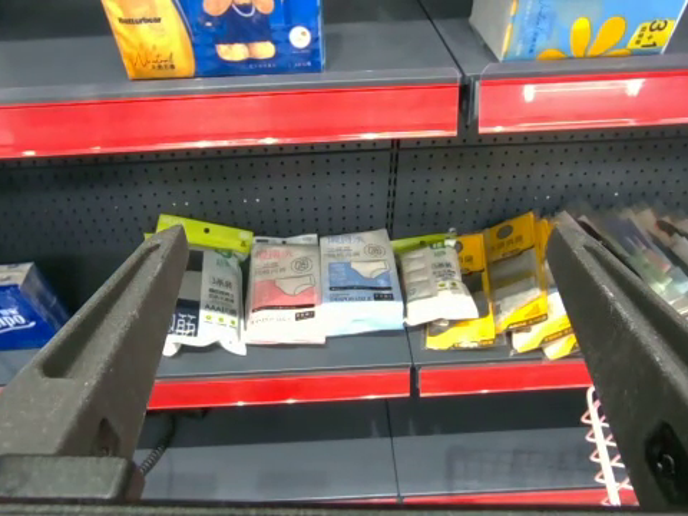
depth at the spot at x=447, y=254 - 79.3 cm
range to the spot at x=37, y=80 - 37.5 cm
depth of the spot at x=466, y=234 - 87.4 cm
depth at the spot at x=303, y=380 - 66.1 cm
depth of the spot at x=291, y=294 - 71.6 cm
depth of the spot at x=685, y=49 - 39.0 cm
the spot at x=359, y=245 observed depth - 79.6 cm
